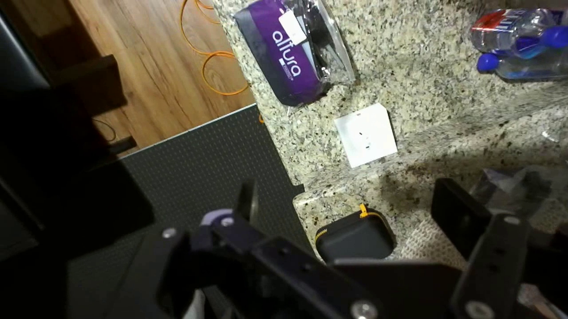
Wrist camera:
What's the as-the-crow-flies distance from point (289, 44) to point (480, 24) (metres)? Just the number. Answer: 0.351
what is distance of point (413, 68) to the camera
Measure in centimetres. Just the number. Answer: 64.5
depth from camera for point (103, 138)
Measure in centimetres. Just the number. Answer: 155.8
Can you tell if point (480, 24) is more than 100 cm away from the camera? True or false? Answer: False.
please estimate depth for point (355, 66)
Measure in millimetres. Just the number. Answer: 637
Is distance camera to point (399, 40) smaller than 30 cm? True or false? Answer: False.
